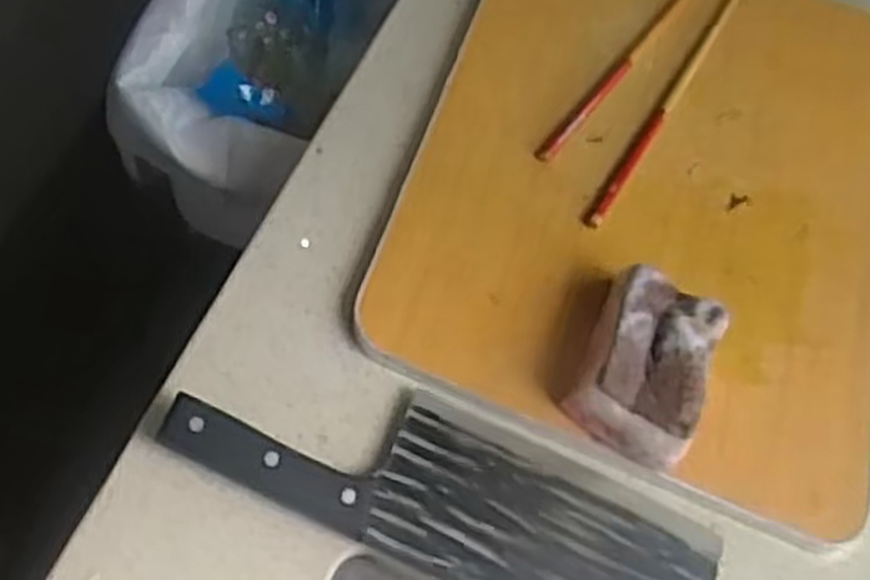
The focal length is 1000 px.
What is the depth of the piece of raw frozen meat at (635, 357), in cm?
54.4
